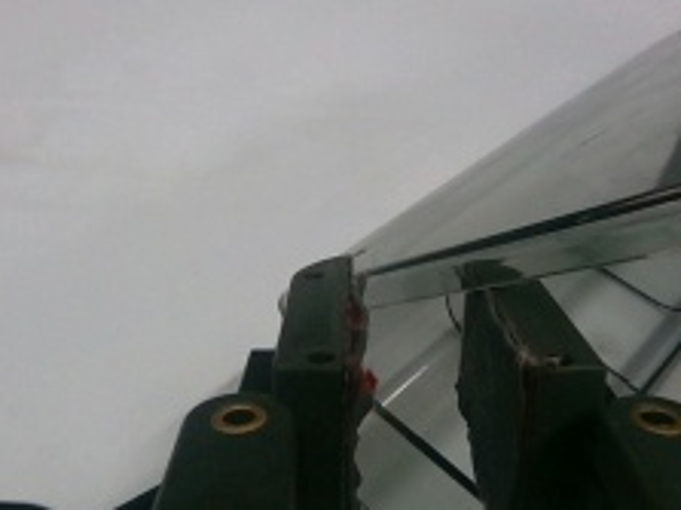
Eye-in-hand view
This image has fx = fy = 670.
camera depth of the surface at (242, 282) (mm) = 212
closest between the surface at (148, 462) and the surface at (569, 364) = surface at (569, 364)
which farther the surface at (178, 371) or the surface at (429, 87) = surface at (429, 87)
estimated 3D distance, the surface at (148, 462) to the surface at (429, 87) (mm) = 206
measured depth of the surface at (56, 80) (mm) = 285
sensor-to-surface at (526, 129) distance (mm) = 283
